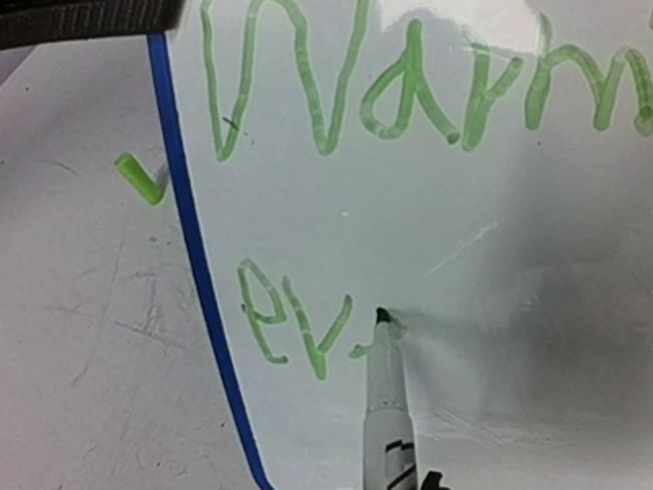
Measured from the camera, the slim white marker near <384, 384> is 0.114 m away.
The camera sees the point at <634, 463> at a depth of 0.132 m.
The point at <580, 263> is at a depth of 0.113 m.
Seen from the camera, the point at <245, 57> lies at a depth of 0.121 m.
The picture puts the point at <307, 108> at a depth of 0.121 m.
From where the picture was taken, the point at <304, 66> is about 0.117 m away.
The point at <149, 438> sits 0.266 m from the camera.
